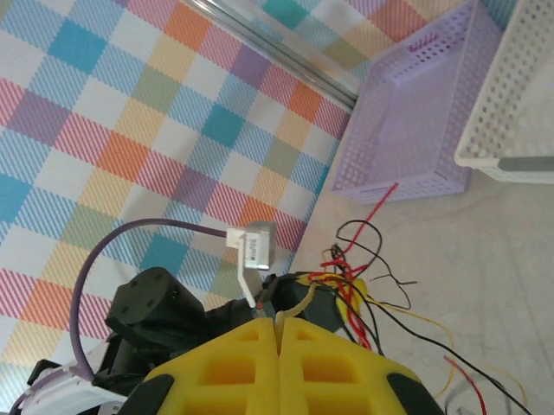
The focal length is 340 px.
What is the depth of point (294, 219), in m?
0.931
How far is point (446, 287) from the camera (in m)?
0.468
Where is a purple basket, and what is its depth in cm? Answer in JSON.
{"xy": [421, 86], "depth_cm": 69.7}
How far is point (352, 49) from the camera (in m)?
0.789
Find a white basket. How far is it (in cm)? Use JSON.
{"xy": [506, 142], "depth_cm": 46.4}
